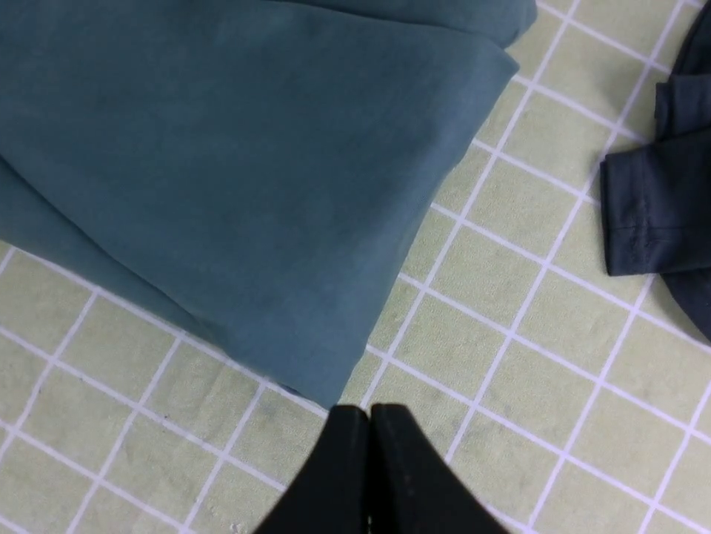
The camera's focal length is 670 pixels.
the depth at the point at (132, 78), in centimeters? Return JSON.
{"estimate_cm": 31.9}
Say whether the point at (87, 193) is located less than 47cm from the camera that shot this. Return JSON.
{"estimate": true}
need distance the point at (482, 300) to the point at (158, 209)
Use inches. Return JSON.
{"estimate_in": 6.3}
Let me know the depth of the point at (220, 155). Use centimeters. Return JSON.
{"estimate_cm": 30.6}
